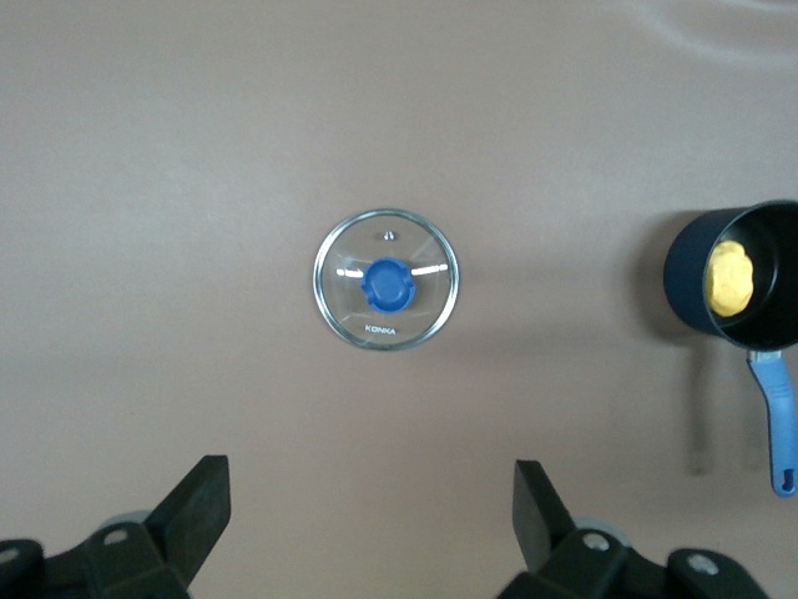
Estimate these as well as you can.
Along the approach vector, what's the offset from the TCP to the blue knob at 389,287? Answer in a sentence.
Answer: The blue knob at 389,287 lies ahead of the gripper tips, along the gripper axis, by 36.7 cm.
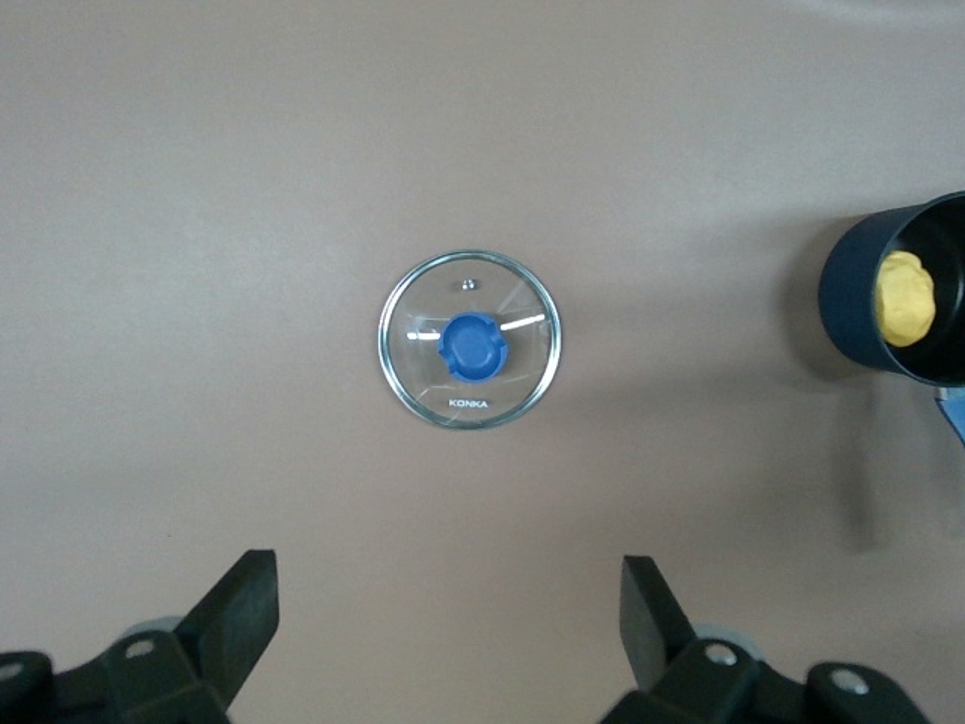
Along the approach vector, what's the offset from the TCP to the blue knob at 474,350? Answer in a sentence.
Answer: The blue knob at 474,350 lies ahead of the gripper tips, along the gripper axis, by 34.4 cm.
